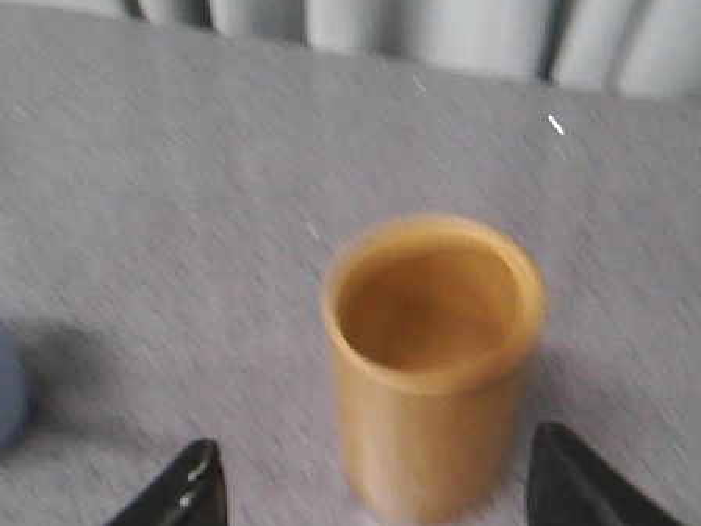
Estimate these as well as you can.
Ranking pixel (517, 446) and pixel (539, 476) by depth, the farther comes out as pixel (517, 446).
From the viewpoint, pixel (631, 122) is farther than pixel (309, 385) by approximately 13.7 cm.
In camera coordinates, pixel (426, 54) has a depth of 63.1 cm.
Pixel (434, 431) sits 27.3 cm from the camera.
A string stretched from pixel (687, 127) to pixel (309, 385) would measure 33.0 cm.
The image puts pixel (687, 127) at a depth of 53.8 cm.
